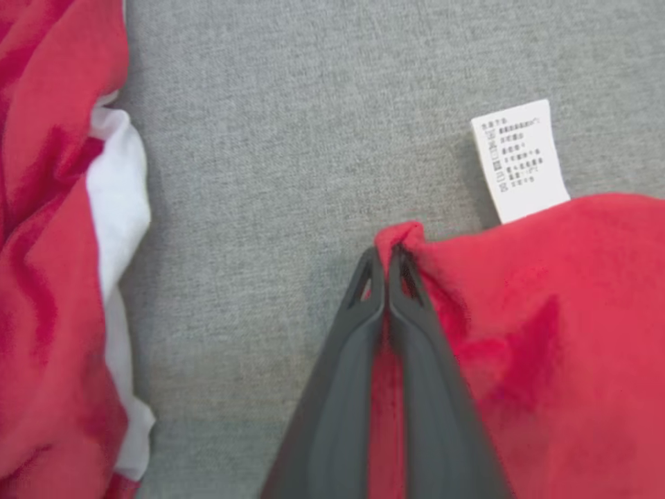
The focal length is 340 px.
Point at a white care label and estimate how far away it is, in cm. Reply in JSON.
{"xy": [524, 159], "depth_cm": 10.9}
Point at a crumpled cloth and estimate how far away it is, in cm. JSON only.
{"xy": [18, 242], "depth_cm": 9.6}
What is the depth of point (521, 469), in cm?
10.2
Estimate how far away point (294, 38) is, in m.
0.125
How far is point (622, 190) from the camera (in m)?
0.111
